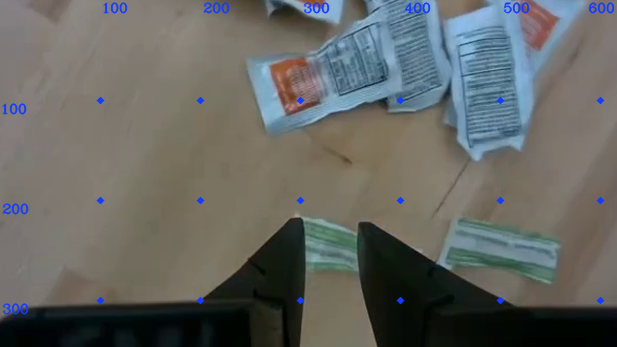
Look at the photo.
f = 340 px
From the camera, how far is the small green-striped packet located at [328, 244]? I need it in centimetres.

14.7

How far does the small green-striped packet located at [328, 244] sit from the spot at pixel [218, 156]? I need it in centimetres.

6.0

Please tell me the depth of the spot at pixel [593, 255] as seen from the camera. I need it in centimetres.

16.8

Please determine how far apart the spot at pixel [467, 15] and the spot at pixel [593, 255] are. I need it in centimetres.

13.3

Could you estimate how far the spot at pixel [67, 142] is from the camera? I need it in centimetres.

12.9

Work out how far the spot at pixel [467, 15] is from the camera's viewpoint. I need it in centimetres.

14.0

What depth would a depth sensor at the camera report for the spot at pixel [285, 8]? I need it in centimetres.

13.5

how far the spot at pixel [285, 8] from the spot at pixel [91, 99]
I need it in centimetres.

8.4

